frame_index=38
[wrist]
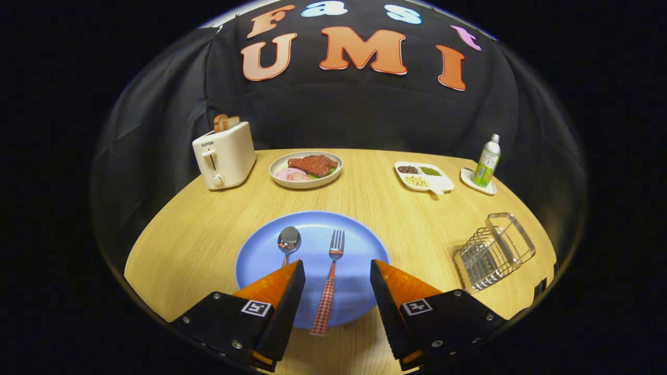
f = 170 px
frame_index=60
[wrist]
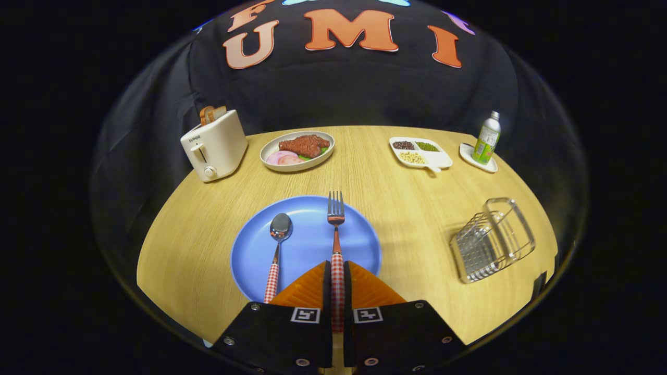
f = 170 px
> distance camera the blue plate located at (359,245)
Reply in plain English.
The depth is 22.0cm.
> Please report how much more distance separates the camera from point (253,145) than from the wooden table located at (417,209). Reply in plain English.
By about 26.8cm.
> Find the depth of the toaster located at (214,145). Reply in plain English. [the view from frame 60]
About 30.9cm.
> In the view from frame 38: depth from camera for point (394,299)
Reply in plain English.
Approximately 7.7cm.
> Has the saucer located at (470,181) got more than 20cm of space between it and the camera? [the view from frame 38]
yep
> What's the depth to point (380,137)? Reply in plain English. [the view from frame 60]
Looks like 50.6cm.
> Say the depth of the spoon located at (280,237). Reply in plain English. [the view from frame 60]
About 22.9cm.
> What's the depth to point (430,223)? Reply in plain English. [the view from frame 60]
Depth: 24.5cm.
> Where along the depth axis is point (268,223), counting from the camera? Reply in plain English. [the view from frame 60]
25.0cm from the camera.
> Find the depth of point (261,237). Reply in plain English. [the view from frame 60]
The depth is 23.3cm.
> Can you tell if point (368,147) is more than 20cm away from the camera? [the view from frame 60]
yep
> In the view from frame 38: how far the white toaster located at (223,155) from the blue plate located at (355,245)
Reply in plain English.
About 36.6cm, straight-line.
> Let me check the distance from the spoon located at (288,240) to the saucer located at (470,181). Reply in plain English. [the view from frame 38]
53.0cm or so.
